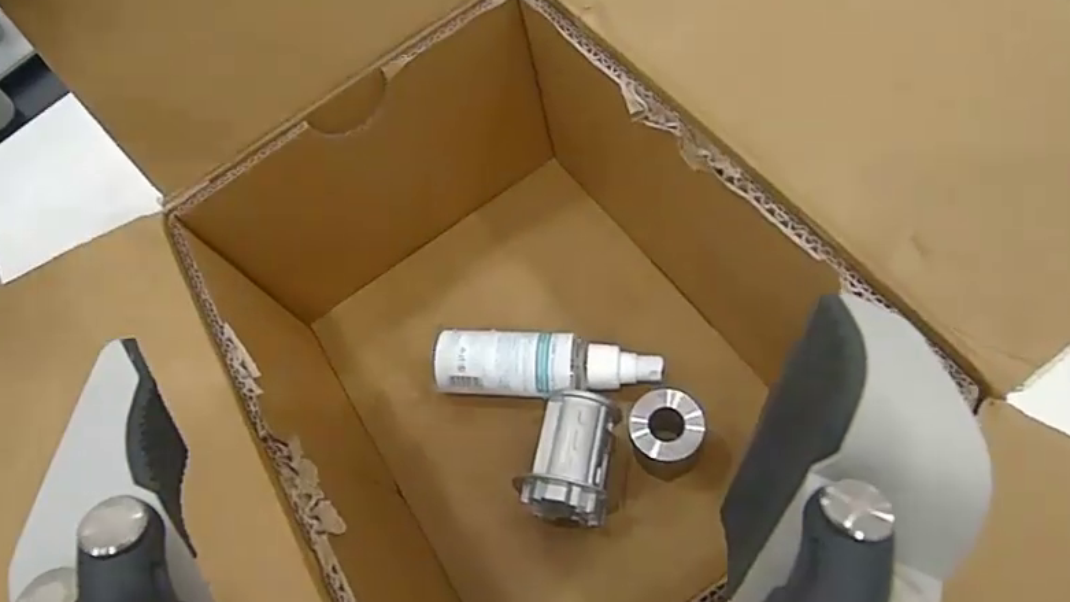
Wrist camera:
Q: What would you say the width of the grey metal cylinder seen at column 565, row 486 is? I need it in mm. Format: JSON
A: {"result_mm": 41}
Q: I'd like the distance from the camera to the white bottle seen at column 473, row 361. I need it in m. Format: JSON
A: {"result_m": 0.399}
